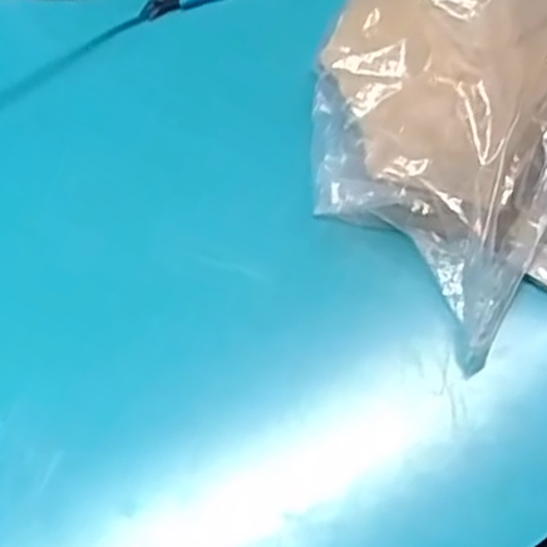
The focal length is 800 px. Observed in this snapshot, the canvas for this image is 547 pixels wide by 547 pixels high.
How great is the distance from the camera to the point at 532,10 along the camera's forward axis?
0.510m

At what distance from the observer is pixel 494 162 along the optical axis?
0.452 metres

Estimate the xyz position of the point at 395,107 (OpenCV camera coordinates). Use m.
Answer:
(0.075, -0.100, 0.484)

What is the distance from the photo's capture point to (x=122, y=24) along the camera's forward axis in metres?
0.603

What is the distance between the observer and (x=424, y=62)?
1.634 ft

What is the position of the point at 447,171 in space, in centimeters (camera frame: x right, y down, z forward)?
(9.9, -5.7, 44.8)

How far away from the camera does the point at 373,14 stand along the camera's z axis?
0.521m

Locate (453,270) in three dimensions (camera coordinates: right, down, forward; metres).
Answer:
(0.104, -0.002, 0.452)

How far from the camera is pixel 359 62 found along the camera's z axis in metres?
0.502

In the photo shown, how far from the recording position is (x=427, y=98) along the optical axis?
482 millimetres

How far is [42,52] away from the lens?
24.30 inches

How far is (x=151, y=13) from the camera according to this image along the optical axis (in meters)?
0.605
